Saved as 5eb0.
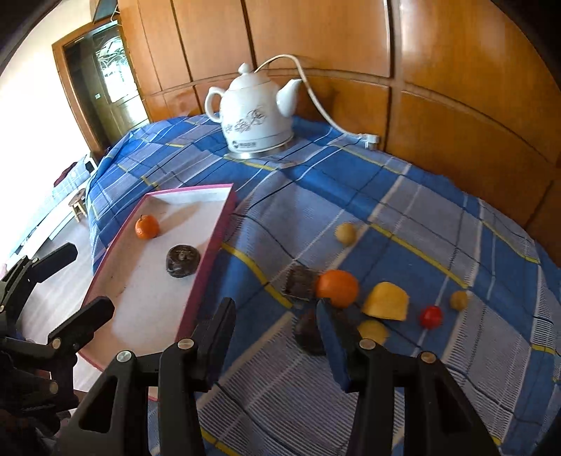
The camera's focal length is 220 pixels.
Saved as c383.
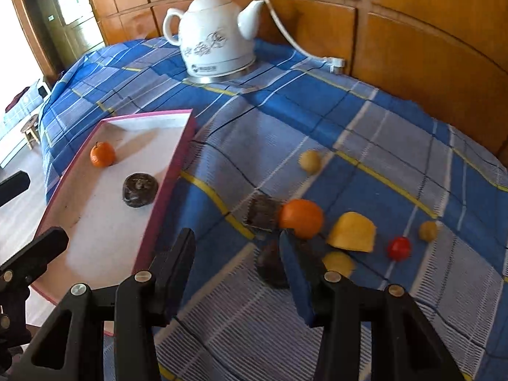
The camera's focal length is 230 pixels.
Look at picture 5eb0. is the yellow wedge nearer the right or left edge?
right

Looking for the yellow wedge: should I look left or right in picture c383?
right

